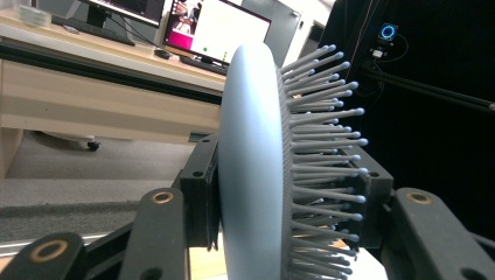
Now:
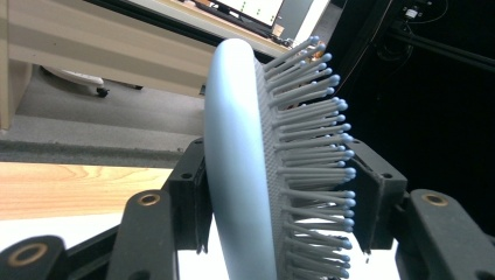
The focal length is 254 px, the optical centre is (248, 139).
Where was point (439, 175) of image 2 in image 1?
hidden
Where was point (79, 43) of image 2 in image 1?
[70, 106]
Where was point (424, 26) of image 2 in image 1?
[390, 64]
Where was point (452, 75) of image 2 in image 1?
[422, 106]
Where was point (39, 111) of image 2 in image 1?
[29, 172]
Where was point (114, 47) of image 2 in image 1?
[104, 106]
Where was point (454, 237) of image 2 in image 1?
on the gripper
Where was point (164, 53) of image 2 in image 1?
[151, 107]
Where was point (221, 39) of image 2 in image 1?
[204, 93]
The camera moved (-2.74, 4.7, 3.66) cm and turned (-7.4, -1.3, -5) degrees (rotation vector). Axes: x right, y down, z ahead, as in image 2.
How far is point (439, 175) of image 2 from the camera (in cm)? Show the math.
Same point in image 1: hidden, so can't triangulate
Depth ≈ 106.0 cm
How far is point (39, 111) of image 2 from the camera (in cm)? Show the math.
Same point in image 1: (29, 172)
Lens distortion: small
Corrected for the turn = (29, 172) rotated by (7.4, 1.3, 5) degrees = (39, 120)
Parallax in y = 120 - 111 = 9 px, too small to triangulate
Depth ≈ 126.2 cm
